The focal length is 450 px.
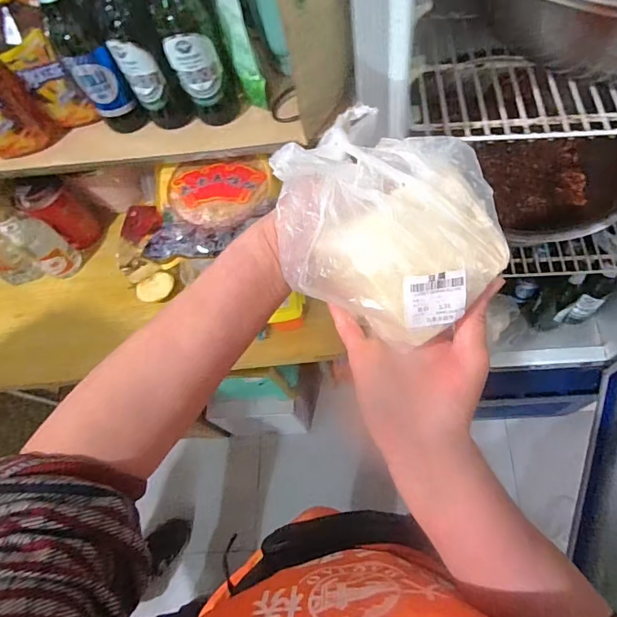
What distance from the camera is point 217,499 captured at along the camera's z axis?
4.826ft

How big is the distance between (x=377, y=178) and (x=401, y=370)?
13.2cm

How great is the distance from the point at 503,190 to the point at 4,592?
73.9 cm

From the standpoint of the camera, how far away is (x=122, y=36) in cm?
64.1

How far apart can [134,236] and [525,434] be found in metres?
1.209

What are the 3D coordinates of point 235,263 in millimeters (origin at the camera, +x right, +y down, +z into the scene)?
(-53, -34, 354)

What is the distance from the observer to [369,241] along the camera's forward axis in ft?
0.902

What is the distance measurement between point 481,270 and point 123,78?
0.651 metres

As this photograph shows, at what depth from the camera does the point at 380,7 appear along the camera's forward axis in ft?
0.970

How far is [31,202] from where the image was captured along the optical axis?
0.896 meters

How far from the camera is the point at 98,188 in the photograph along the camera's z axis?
3.230 feet

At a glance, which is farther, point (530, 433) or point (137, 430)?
point (530, 433)

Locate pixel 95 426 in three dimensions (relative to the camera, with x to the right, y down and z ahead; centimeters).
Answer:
(-14.2, 8.1, 33.1)

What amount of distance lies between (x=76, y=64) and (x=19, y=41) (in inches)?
3.32

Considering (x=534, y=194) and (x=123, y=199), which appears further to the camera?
(x=123, y=199)

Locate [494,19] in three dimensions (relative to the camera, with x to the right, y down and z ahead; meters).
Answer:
(0.209, -0.322, 0.481)

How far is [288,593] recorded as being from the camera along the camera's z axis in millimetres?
330

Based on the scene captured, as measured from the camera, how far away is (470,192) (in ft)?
0.914

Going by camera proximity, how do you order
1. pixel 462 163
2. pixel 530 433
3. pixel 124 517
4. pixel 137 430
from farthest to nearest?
pixel 530 433
pixel 137 430
pixel 124 517
pixel 462 163

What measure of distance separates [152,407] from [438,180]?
0.251 metres

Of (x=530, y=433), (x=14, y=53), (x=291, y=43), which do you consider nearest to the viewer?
(x=291, y=43)

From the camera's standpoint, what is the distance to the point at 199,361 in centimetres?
35.3

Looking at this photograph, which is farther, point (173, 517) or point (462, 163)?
point (173, 517)
